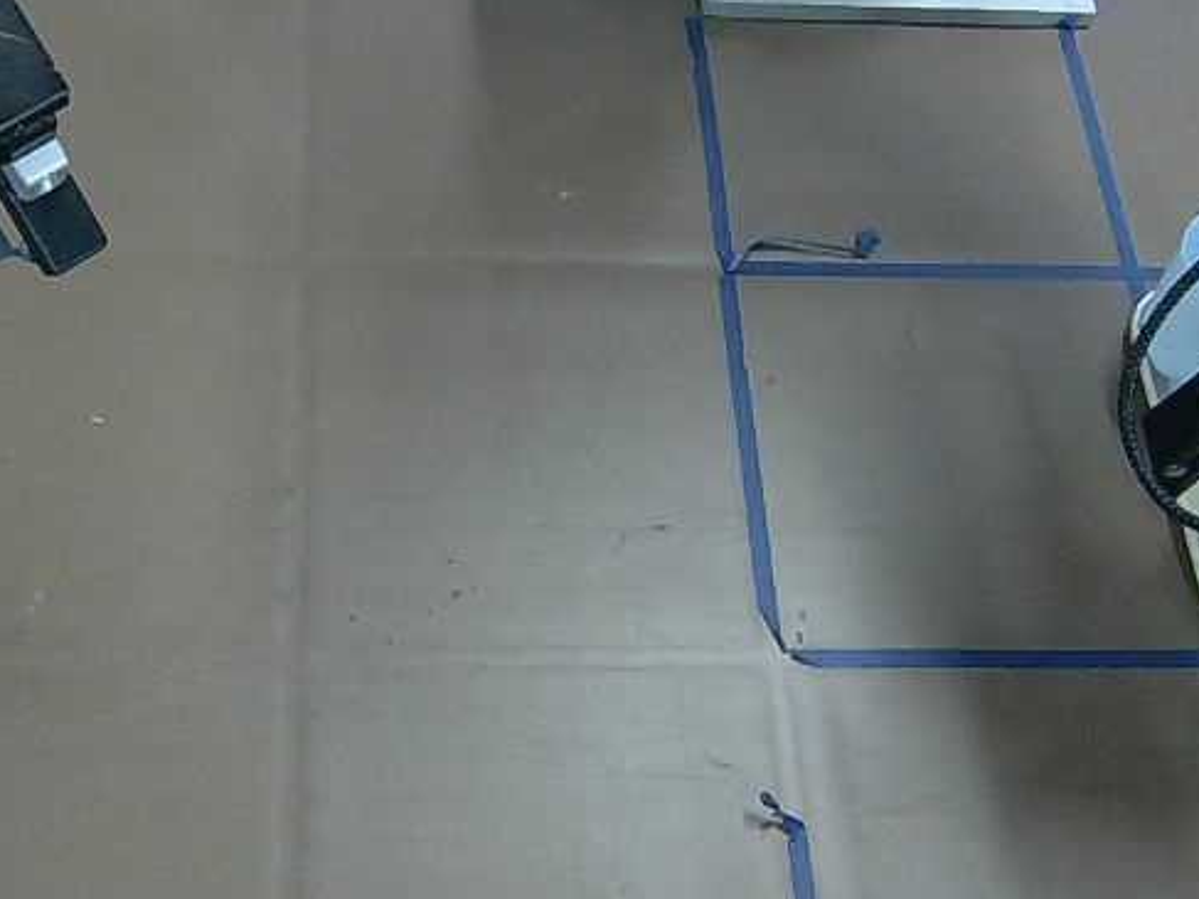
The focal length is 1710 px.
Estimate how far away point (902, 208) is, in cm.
101.0
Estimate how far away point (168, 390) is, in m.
0.928
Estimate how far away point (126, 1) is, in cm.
105.3
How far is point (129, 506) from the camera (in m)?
0.892
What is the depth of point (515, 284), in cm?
97.5
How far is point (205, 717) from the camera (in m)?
0.835
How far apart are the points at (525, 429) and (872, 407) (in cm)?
19.4
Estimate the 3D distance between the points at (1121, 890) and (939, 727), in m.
0.110
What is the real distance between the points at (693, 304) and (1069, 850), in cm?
34.8
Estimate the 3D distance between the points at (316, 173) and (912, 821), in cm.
48.1
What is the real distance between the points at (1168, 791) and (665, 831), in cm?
24.9
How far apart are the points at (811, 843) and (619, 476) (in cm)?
21.1
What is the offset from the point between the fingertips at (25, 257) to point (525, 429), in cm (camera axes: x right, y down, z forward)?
18.6, 6.3, 34.8
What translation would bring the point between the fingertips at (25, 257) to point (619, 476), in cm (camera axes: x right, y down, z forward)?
23.5, 8.8, 33.7
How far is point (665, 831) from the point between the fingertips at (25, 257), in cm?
43.1
